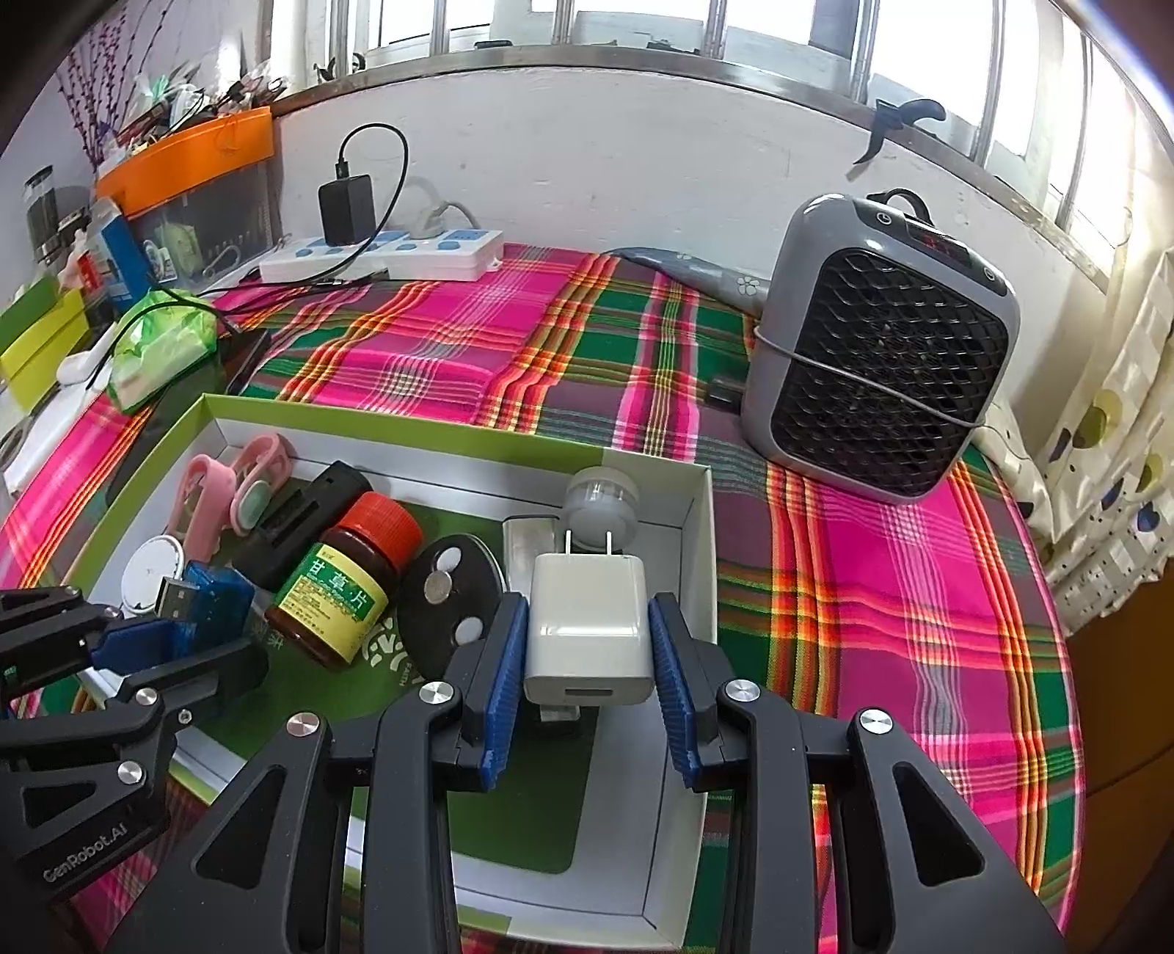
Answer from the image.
Prompt: Which is the closer of the two, the white charger or the plaid cloth?
Response: white charger

Prompt: the white charger, width
Use millimetres.
Response: 29

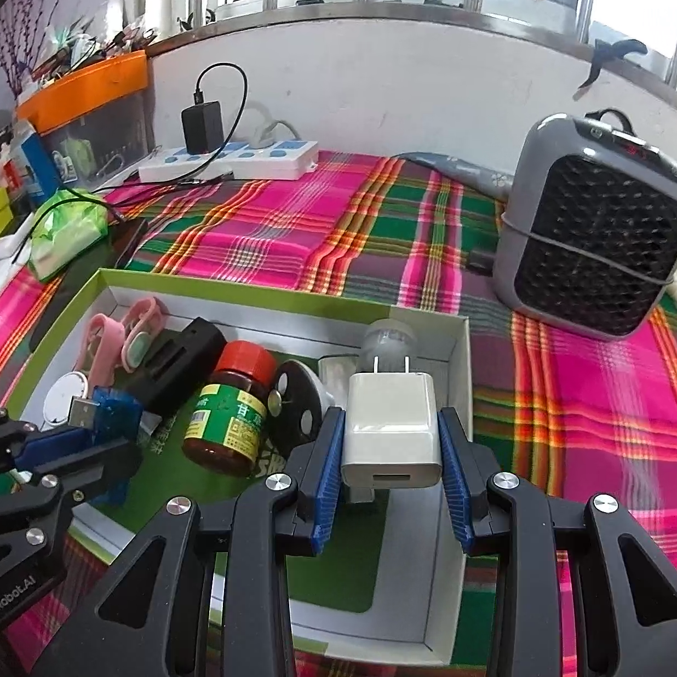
Prompt: Which is the closer of the two, the white charger or the plaid cloth?
Response: white charger

